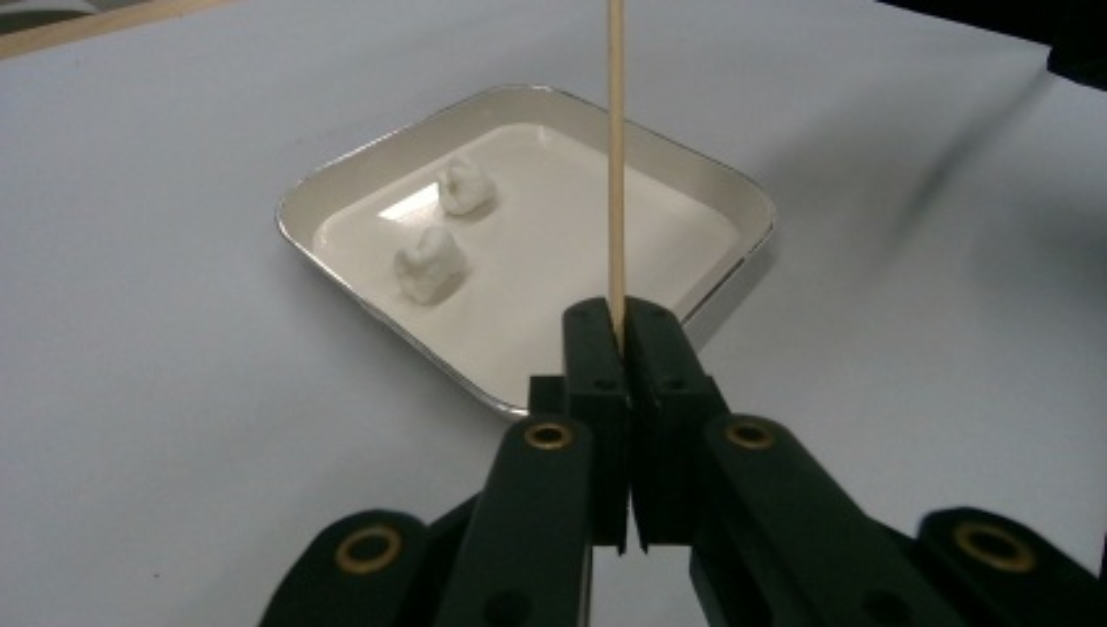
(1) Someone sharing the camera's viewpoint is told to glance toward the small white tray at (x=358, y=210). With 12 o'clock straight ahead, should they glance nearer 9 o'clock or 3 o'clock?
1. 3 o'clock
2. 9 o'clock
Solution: 2
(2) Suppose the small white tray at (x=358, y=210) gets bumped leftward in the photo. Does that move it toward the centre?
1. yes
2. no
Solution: 2
